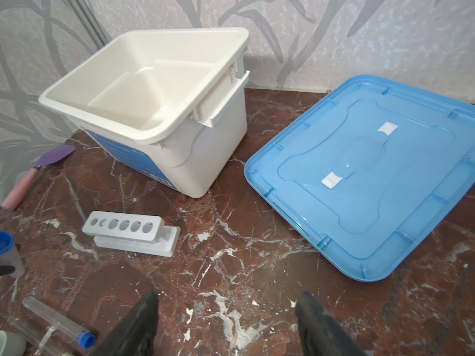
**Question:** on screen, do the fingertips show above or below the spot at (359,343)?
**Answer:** Above

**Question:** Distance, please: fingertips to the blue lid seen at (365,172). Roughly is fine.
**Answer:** Approx. 13 inches

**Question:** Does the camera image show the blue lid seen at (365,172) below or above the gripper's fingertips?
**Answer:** Above

